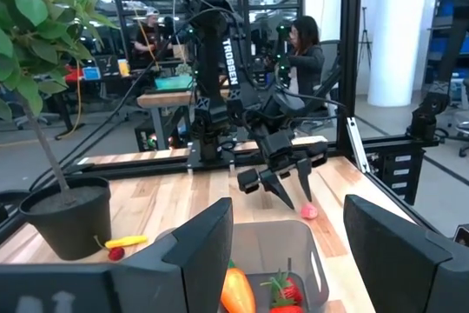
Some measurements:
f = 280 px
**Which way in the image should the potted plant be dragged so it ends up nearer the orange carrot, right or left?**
Right

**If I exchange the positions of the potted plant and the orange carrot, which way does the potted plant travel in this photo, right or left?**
Right

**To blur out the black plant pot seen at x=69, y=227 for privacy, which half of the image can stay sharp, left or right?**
Right

